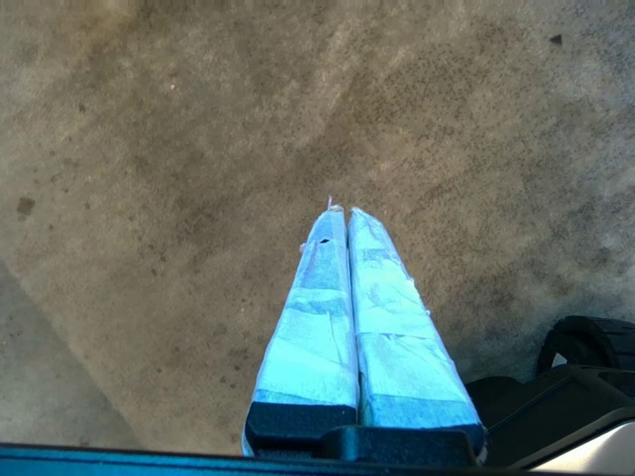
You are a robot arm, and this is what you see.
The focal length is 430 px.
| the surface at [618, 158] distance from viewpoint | 20.0 in |
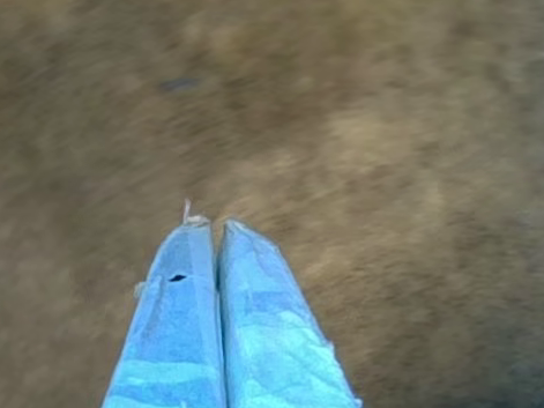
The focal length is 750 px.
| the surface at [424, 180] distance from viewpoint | 20.0 in |
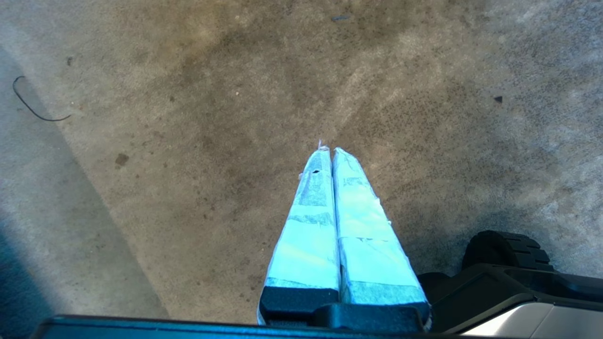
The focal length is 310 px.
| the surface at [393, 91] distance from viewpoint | 19.6 in |
